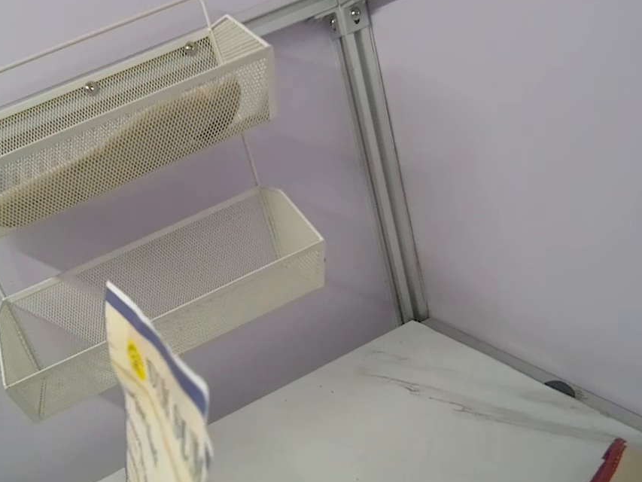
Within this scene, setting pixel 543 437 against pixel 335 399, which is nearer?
pixel 543 437

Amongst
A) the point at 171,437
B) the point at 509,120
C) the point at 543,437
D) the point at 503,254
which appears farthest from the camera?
the point at 503,254

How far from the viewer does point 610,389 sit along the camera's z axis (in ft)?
1.712

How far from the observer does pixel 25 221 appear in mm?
402

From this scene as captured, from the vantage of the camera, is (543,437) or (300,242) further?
(300,242)

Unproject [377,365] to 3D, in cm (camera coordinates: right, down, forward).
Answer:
(6.0, 14.2, 63.2)

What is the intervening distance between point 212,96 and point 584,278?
0.355m

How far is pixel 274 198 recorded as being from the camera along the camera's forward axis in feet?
1.890

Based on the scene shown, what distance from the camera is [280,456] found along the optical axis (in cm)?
51.6

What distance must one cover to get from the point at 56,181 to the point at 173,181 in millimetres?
183

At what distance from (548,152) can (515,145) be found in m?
0.034

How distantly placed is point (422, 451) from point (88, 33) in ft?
1.661

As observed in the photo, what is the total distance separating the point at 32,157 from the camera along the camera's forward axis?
1.229ft

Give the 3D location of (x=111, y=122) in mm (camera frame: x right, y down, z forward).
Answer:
(-174, -91, 398)

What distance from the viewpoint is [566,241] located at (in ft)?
1.674

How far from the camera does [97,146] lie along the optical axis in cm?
40.6

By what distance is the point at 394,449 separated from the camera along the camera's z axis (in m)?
0.494

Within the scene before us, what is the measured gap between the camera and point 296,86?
2.089ft

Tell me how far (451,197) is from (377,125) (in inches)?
4.90

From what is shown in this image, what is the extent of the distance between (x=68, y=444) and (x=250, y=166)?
39.5cm

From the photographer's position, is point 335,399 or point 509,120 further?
point 335,399

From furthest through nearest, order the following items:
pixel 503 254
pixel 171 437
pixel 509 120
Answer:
1. pixel 503 254
2. pixel 509 120
3. pixel 171 437

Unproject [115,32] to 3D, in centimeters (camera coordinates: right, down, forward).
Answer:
(-22.2, -20.7, 52.7)
